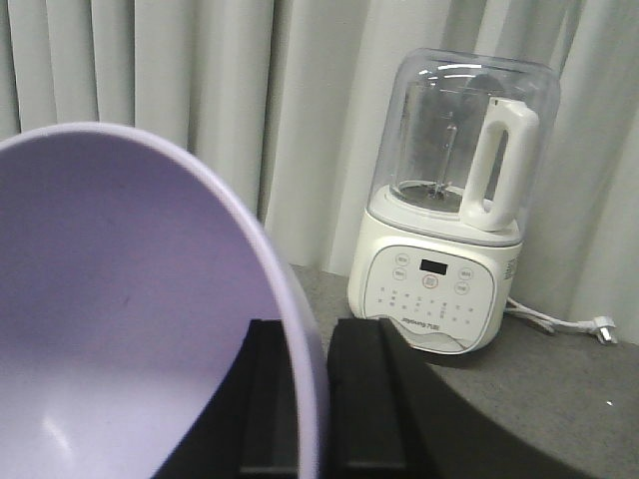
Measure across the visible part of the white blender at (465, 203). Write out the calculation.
Real size ≈ 20.3 cm
Edge pixels: (372, 181), (527, 218)
Apparent size = √((527 - 372)² + (218 - 181)²) = 159 px
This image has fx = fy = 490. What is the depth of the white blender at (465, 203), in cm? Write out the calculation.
Depth = focal length · real size / apparent size = 490 · 20.3 / 159 = 62.6 cm
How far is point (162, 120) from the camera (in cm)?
82.4
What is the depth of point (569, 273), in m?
0.746
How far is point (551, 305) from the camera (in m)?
0.760
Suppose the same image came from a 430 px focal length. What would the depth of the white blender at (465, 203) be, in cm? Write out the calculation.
Depth = focal length · real size / apparent size = 430 · 20.3 / 159 = 54.9 cm
